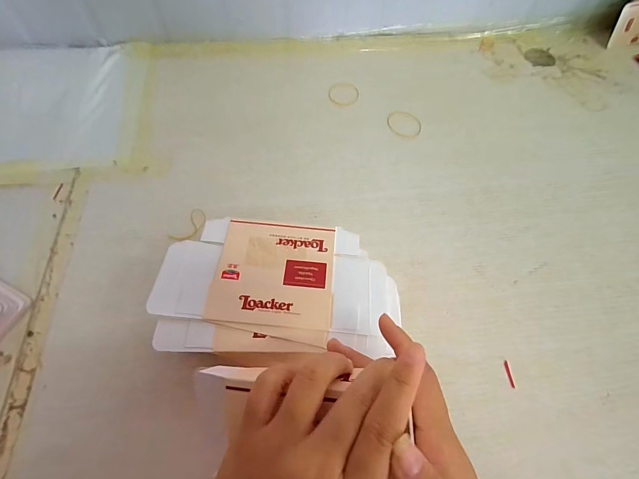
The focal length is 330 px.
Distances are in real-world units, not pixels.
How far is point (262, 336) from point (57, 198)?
1.040ft

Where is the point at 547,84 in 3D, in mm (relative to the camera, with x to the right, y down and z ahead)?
(372, -253, 532)

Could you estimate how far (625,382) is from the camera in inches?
12.31

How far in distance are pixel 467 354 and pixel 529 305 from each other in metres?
0.094

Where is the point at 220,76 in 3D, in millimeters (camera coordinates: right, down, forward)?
(-158, -259, 519)

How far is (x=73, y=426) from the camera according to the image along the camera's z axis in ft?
0.913

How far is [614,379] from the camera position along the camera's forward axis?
0.314 meters

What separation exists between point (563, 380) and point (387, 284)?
0.197 metres

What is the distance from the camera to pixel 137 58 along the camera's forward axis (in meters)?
0.517

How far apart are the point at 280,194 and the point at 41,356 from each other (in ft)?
0.934

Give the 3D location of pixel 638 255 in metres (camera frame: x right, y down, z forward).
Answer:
(0.371, 0.018, 0.380)

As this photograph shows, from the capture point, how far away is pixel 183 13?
517mm

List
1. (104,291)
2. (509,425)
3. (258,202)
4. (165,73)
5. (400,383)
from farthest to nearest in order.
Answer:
(165,73) → (258,202) → (104,291) → (509,425) → (400,383)

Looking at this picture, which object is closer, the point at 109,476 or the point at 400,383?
the point at 400,383

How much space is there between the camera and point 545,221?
40.3 centimetres

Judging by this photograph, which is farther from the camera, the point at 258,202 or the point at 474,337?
the point at 258,202

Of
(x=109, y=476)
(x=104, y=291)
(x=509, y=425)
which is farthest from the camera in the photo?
(x=104, y=291)

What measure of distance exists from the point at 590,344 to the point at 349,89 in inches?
17.39

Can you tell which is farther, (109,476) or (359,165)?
(359,165)

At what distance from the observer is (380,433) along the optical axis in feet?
0.470

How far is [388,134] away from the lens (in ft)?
1.513

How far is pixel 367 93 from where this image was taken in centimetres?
49.8

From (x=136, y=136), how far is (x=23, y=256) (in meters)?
0.196
